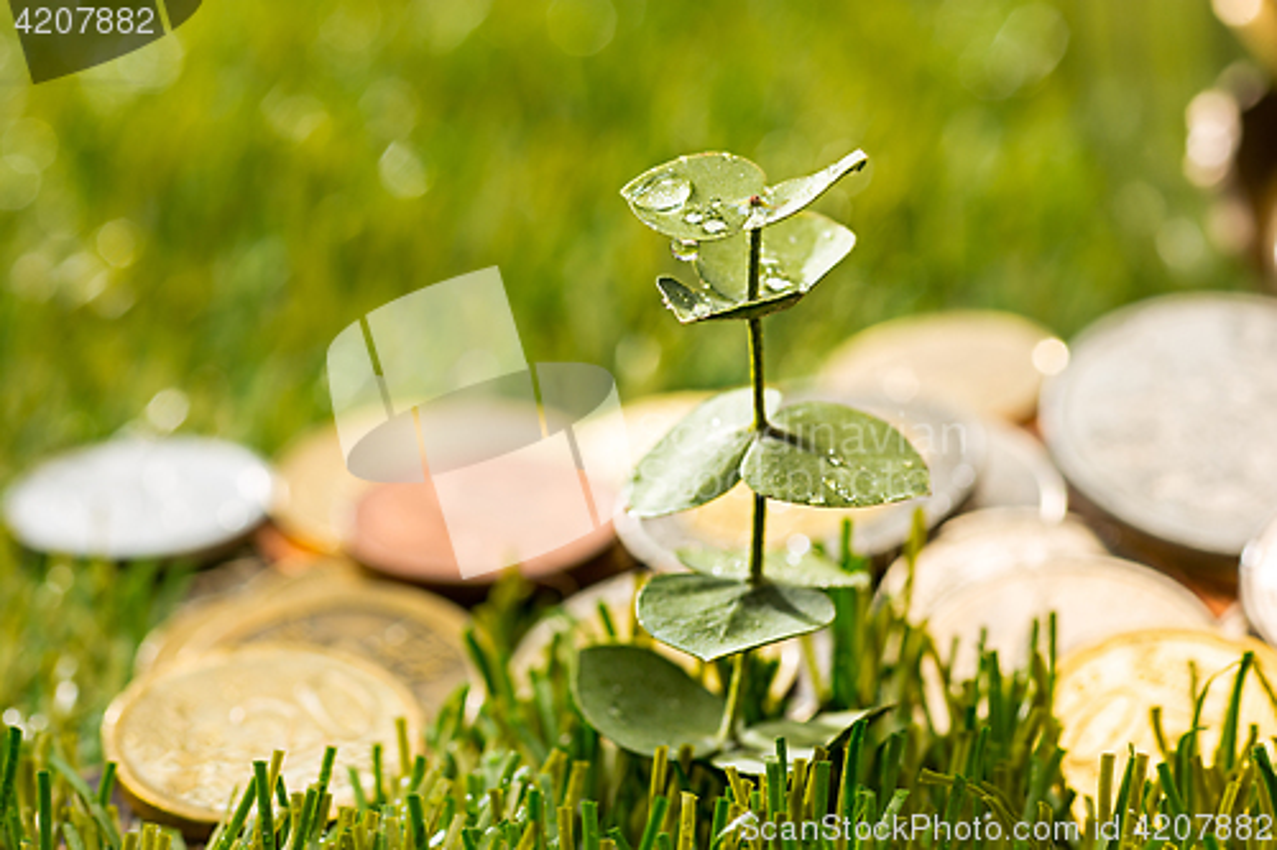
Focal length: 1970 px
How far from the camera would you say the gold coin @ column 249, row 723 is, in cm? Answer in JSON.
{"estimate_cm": 15.5}
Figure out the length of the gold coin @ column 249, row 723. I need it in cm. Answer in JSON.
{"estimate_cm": 2.5}
